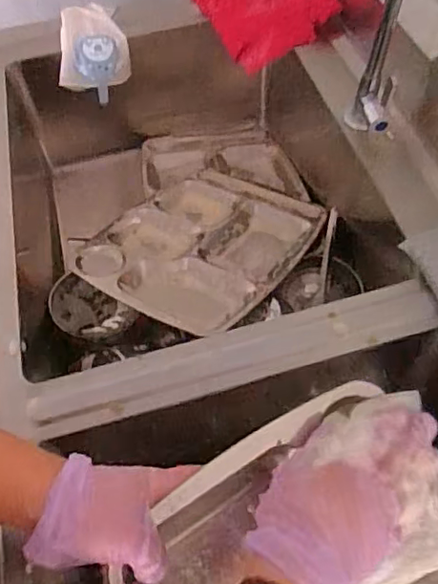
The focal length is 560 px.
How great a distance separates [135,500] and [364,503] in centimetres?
14.9

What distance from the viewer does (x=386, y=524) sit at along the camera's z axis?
1.308 feet

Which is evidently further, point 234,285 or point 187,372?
point 234,285

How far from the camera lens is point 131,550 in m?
0.380

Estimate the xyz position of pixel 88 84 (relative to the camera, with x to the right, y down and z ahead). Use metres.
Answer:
(-0.194, -0.306, 0.790)

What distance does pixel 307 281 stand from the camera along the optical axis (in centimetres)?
80.3

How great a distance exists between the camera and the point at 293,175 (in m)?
0.905

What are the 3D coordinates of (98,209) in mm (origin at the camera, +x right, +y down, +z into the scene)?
(-210, -145, 963)

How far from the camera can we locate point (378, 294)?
0.563 m

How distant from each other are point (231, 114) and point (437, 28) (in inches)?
17.32

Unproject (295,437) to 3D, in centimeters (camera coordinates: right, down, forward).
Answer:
(5.6, 10.3, 43.4)

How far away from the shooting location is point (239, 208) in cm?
82.0

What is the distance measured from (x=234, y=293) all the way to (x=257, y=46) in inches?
13.93

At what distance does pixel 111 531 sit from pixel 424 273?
14.42 inches

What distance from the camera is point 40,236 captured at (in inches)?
32.24

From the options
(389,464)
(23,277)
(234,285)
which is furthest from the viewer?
(23,277)

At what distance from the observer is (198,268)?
0.723m

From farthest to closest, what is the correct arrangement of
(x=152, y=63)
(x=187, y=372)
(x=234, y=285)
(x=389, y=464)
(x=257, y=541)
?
1. (x=152, y=63)
2. (x=234, y=285)
3. (x=187, y=372)
4. (x=389, y=464)
5. (x=257, y=541)

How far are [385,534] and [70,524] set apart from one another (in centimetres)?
20.4

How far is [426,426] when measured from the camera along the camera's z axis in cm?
43.6

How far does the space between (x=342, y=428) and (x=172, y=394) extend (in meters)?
0.168

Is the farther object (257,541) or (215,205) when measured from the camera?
(215,205)
